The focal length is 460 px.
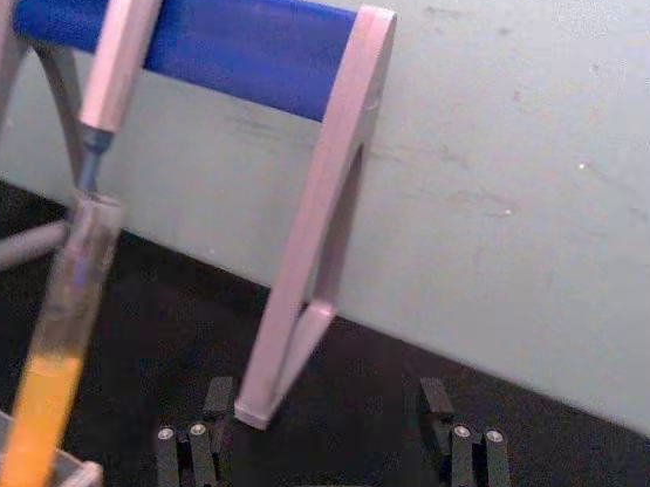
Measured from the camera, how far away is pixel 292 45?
283 mm

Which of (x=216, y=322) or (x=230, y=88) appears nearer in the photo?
(x=230, y=88)

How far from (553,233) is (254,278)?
0.951 feet

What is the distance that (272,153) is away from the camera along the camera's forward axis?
446 mm

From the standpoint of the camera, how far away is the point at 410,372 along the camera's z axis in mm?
417

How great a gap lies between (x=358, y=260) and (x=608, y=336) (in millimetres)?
226

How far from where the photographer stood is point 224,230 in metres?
0.49

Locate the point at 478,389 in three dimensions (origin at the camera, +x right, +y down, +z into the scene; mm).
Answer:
(138, 131, 419)

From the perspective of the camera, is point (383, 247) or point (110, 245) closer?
point (110, 245)

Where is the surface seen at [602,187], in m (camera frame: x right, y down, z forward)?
(0.218, -0.044, 0.370)

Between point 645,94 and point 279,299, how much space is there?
0.994 feet

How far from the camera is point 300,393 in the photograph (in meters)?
0.36

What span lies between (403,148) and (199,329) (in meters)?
0.24

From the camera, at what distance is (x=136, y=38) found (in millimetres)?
289

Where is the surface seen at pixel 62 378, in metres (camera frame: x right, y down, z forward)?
(-0.097, 0.050, 0.164)

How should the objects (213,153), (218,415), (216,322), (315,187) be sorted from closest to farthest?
(218,415), (315,187), (216,322), (213,153)

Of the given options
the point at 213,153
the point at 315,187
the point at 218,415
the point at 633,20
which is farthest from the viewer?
the point at 213,153

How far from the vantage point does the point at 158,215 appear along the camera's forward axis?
50.6cm

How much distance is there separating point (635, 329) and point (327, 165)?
12.21 inches

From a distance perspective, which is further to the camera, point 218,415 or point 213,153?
point 213,153

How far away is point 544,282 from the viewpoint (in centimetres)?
40.7

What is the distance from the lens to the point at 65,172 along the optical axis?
1.745 feet

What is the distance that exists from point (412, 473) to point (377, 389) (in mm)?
80
